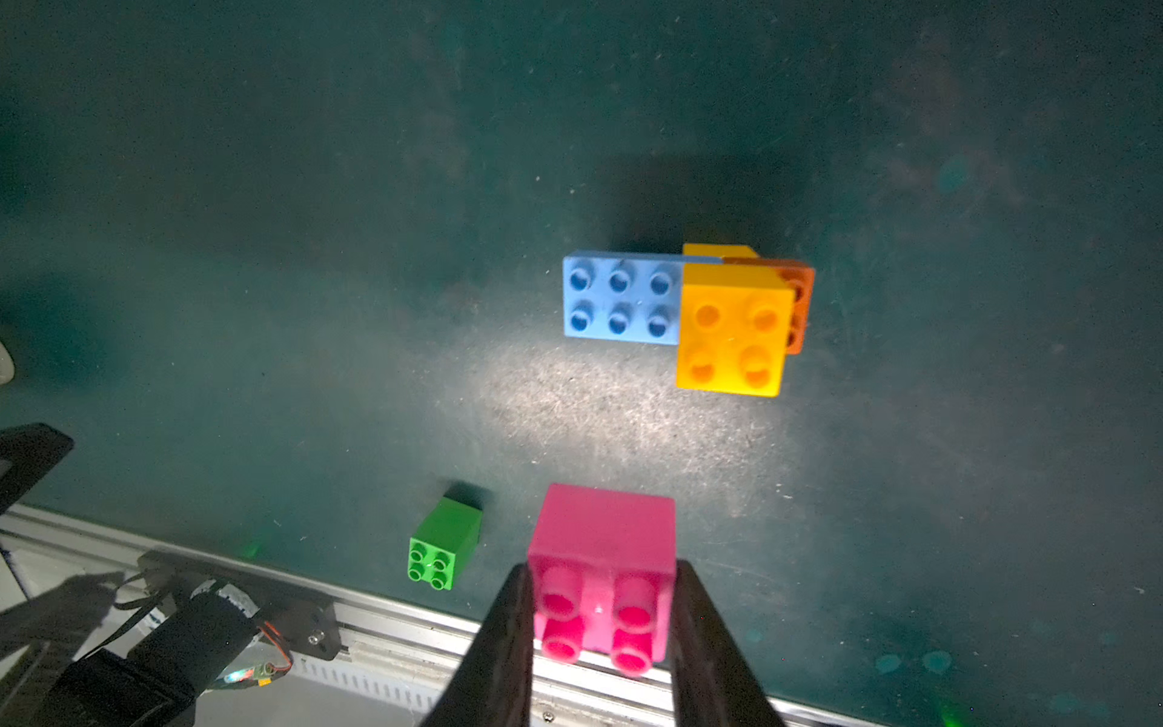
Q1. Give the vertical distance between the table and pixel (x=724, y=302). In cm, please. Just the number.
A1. 9.8

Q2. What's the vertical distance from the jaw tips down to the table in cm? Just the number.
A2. 15.1

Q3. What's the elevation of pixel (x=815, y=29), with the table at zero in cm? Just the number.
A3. 0.0

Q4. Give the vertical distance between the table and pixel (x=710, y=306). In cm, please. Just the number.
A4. 9.6

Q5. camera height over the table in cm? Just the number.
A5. 22.2

